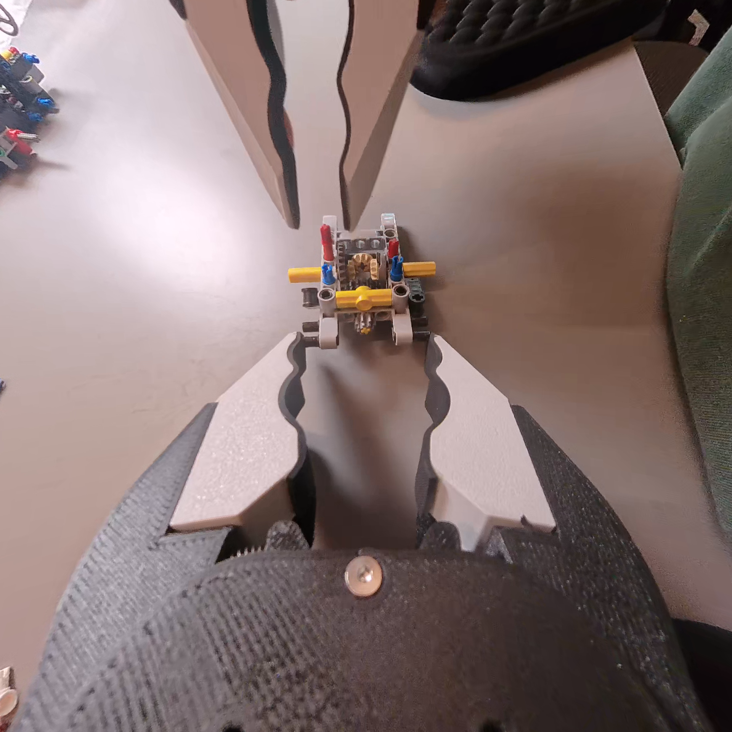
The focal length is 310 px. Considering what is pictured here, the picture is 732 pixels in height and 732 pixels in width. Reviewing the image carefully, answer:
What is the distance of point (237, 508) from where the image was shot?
6.4 cm

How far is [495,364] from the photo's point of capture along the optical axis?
0.149 metres

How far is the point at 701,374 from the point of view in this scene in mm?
123

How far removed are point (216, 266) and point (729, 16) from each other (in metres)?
1.039

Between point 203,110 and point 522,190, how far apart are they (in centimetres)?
23.5

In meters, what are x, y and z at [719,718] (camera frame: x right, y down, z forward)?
(0.105, 0.105, 0.091)

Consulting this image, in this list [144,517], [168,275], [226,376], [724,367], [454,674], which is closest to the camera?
[454,674]

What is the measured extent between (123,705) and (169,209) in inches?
9.53

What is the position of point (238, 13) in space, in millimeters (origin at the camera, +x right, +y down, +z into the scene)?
(-37, -101, 88)

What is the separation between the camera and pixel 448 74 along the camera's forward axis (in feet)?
0.634

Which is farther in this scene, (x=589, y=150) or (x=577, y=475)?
(x=589, y=150)

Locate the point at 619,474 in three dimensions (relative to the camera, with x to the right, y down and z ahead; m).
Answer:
(0.107, 0.046, 0.129)

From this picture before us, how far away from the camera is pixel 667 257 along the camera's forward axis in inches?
6.13

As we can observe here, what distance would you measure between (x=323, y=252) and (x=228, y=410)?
93 millimetres

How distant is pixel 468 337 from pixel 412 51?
0.357ft

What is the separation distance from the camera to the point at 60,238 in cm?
20.5

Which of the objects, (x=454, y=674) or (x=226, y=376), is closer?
(x=454, y=674)

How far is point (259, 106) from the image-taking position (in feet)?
0.332

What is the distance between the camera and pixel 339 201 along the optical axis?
190 mm

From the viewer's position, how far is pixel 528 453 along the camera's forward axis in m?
0.077

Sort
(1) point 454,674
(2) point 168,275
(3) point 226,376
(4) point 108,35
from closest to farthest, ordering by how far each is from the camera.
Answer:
(1) point 454,674
(3) point 226,376
(2) point 168,275
(4) point 108,35

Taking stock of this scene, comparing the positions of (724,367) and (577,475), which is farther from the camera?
(724,367)

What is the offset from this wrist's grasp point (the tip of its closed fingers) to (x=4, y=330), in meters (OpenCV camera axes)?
(-0.221, -0.007, 0.034)

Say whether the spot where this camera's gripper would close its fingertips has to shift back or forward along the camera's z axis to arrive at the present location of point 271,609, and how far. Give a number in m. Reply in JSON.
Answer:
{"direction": "back", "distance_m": 0.106}

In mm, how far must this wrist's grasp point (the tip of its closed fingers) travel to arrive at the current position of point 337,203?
96

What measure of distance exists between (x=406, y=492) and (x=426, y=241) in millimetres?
134

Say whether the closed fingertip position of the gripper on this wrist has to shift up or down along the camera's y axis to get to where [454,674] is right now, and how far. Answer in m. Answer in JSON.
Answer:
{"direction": "down", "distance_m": 0.055}
